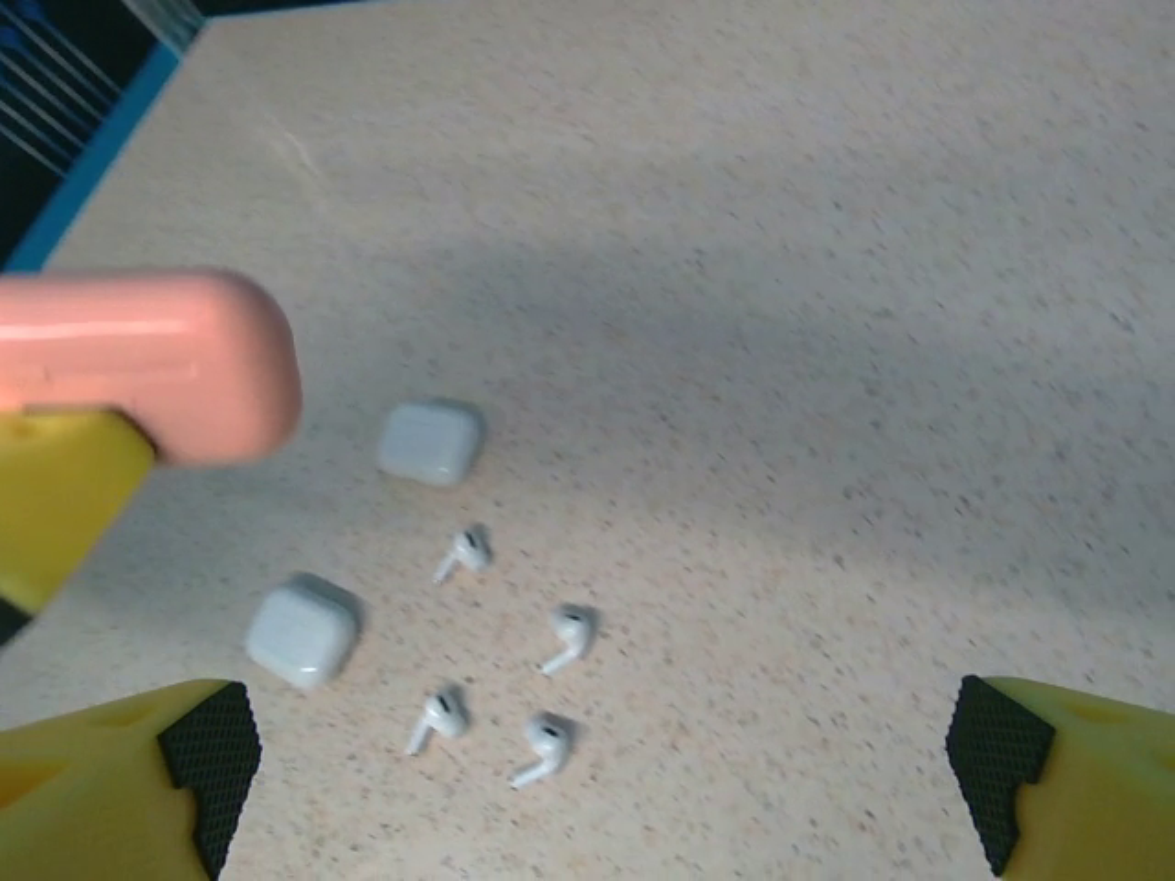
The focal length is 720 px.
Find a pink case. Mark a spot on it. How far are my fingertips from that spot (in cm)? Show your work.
Where the fingertips would meet: at (600, 714), depth ≈ 9.3 cm
Pink case: at (186, 353), depth ≈ 13.8 cm
Forward = object depth − fingertip depth = 13.8 − 9.3 = 4.5 cm
Right of the fingertips ≈ -8.0 cm
Down from the fingertips ≈ -5.3 cm
Straight-line distance = √(forward² + right² + down²) = √(4.5² + (-8.0)² + (-5.3)²) = 10.6 cm
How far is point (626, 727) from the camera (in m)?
0.313
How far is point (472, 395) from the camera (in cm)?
41.8
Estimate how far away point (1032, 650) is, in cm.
27.6
